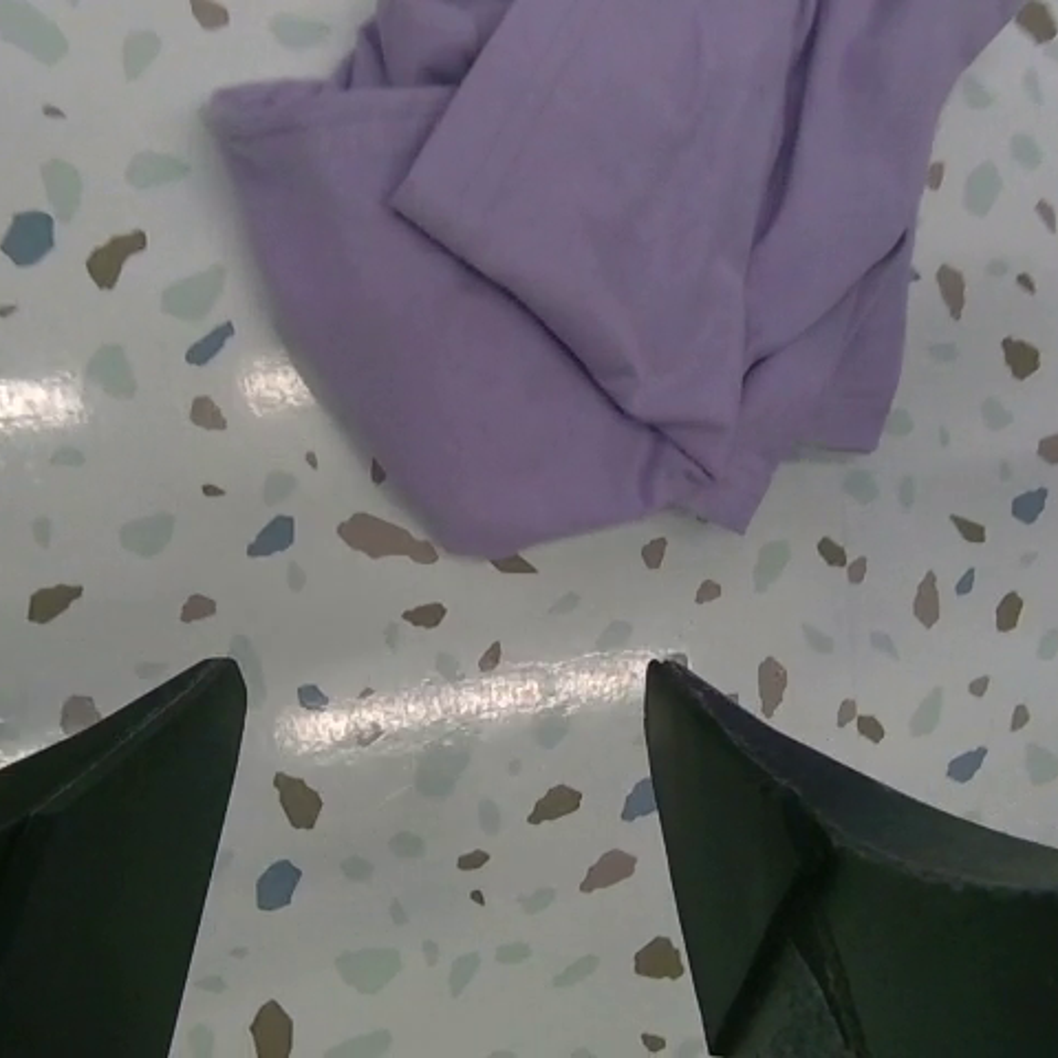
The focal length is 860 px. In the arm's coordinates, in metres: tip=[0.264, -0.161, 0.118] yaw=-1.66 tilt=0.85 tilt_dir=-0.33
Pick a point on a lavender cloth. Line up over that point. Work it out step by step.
Lavender cloth: pixel (585, 243)
Going straight down, the gripper lands at: (357, 608)
Offset right in the picture ≈ 0.052 m
Offset up in the picture ≈ 0.098 m
Picture right, in the arm's axes = (cos(yaw), sin(yaw)) = (cos(-1.66), sin(-1.66)) = (-0.089, -0.996)
Picture up, in the arm's axes = (-sin(yaw), cos(yaw)) = (0.996, -0.089)
Move = offset right × picture right + offset up × picture up = 0.052 × (-0.089, -0.996) + 0.098 × (0.996, -0.089) = (0.093, -0.061) m
Goal = tip + move = (0.264, -0.161) + (0.093, -0.061) = (0.357, -0.222) m
Length of the move = √(0.093² + (-0.061)²) = 0.111 m
Lined up before moving (within 0.02 m)? 0.111 ≥ 0.02, so no
